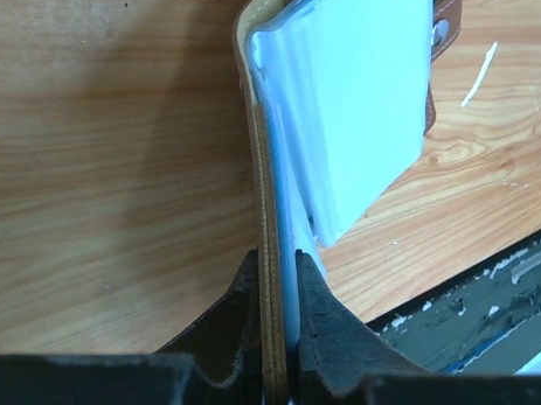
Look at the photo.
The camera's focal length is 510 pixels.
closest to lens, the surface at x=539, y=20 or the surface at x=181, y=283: the surface at x=181, y=283
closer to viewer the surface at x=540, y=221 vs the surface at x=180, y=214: the surface at x=180, y=214
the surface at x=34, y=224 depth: 12.8 centimeters
